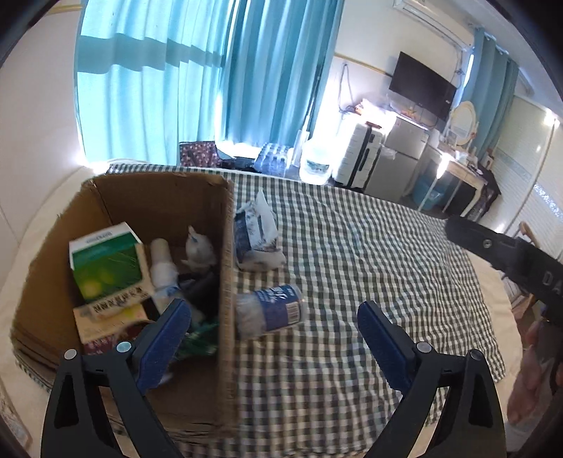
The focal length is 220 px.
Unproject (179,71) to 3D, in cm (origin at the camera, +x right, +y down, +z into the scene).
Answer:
(-53.4, -96.7, 86.5)

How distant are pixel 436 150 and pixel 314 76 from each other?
127.8 centimetres

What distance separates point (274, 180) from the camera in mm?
494

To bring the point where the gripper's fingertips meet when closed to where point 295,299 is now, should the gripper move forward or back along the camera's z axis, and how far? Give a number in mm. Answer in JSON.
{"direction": "forward", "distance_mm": 139}

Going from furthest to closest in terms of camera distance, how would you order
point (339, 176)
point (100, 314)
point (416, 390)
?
point (339, 176) > point (100, 314) > point (416, 390)

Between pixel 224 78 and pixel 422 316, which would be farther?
pixel 224 78

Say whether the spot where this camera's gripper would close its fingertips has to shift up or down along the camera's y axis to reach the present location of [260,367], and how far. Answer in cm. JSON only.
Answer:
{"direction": "down", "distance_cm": 12.7}

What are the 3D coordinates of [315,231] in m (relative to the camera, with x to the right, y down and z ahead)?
(0.085, -0.020, 0.431)

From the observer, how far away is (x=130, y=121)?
69.5cm

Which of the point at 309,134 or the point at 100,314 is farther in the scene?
the point at 309,134

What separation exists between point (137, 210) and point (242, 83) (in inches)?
74.20

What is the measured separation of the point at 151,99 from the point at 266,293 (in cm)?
106.2

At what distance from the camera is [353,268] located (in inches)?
14.92

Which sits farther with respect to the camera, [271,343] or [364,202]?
[364,202]

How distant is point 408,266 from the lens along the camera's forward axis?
0.402 meters

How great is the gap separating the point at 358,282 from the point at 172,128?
4.226 feet

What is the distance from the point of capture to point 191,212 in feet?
0.961

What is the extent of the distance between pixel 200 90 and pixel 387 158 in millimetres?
1543

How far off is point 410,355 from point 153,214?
336 millimetres

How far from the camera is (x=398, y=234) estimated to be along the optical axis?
1.548 feet

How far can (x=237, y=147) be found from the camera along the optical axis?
1.945 m

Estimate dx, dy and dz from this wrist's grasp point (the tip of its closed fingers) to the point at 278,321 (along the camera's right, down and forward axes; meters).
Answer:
(0.007, 0.065, 0.130)

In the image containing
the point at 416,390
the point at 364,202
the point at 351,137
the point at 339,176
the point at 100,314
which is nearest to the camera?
the point at 416,390

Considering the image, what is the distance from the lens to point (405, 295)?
0.353 m

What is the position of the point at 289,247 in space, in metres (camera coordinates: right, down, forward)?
(0.029, 0.010, 0.391)

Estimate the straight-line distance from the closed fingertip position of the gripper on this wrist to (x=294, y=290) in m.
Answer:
0.155

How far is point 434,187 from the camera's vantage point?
5.415ft
